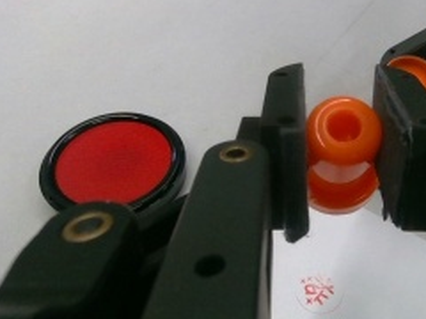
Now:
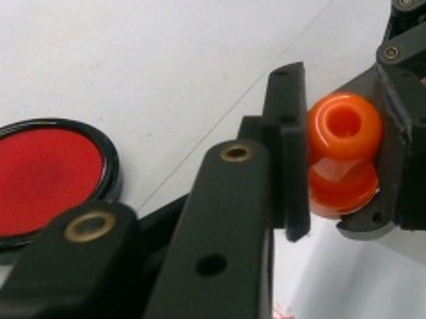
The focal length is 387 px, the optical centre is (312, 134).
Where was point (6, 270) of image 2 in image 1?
hidden
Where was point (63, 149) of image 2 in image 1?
[139, 139]
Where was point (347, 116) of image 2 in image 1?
moved
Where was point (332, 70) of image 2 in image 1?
[364, 76]
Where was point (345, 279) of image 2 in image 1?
[376, 257]
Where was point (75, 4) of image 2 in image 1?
[137, 13]
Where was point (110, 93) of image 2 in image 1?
[172, 92]
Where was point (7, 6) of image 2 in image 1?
[81, 14]
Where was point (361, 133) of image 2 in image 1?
moved
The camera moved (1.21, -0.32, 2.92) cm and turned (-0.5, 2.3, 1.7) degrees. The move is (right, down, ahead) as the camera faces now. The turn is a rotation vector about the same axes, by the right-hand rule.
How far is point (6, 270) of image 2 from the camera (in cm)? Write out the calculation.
In image 1: hidden, so can't triangulate
Depth by eye ≈ 15.1 cm
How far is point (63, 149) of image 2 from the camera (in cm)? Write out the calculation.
In image 1: (139, 139)
Lens distortion: small
With the camera's turn undone = (139, 139) rotated by (0.5, -2.3, -1.7) degrees = (120, 141)
Shift in x = 120 − 63 = 57 px
Pixels from centre = 120 − 312 = -192 px
Depth = (focal length × move right − pixels from centre × move ahead) ÷ shift = (387 × 1.21 − (-192) × 2.92) ÷ 57 = (468.27 − (-560.64)) ÷ 57 = 1028.91 ÷ 57 = 18.1 cm
